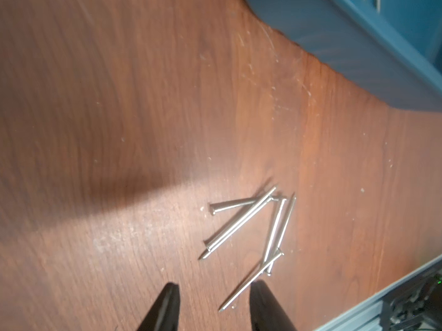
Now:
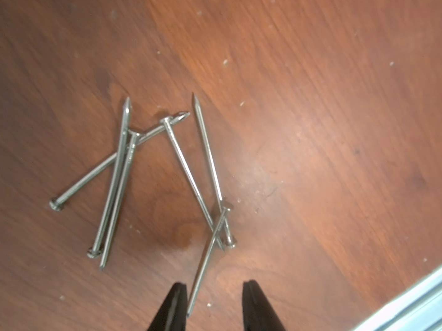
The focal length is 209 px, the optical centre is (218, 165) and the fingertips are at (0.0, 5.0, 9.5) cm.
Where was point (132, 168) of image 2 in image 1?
[256, 213]
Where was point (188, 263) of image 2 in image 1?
[240, 275]
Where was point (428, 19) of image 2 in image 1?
[369, 208]
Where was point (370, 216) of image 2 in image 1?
[318, 283]
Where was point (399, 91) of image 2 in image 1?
[350, 231]
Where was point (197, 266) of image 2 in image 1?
[242, 278]
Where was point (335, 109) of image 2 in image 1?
[330, 228]
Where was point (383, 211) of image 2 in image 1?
[323, 282]
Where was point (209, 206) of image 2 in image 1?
[269, 249]
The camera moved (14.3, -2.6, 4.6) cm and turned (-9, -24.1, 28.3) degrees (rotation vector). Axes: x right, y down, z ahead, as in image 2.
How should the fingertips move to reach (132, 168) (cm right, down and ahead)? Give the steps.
In image 1: (256, 213)
Lens distortion: small
Without the rotation = (256, 213) rotated by (9, 24.1, -28.3) degrees = (371, 134)
Shift in x = 371 - 132 = 239 px
Pixels from centre = 371 - 218 = 153 px
Depth = (focal length * move right - pixels from centre * move ahead) / shift = (209 * 14.3 - 153 * 4.6) / 239 = (2988.7 - 703.8) / 239 = 2284.9 / 239 = 9.6 cm
Right of the camera = (x - centre x) * depth / focal length = (132 - 218) * 9.6 / 209 = -4.0 cm
Down from the camera = (y - centre y) * depth / focal length = (168 - 165) * 9.6 / 209 = 0.1 cm
Offset = (right, down, depth) - fingertips = (-4.0, 0.1, 9.6) - (0.0, 5.0, 9.5) = (-4.0, -4.9, 0.1) cm
Between the fingers? no
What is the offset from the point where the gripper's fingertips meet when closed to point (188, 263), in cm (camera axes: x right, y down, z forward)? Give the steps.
In image 1: (240, 275)
Lens distortion: small
Without the rotation = (240, 275) rotated by (9, 24.1, -28.3) degrees = (383, 205)
Shift in x = 383 - 188 = 195 px
Pixels from centre = 383 - 218 = 165 px
Depth = (focal length * move right - pixels from centre * move ahead) / shift = (209 * 14.3 - 165 * 4.6) / 195 = (2988.7 - 759) / 195 = 2229.7 / 195 = 11.4 cm
Right of the camera ~ -1.6 cm
Down from the camera ~ 5.0 cm
Offset = (right, down, depth) - fingertips = (-1.6, 5.0, 11.4) - (0.0, 5.0, 9.5) = (-1.6, 0.0, 1.9) cm
Between the fingers? no
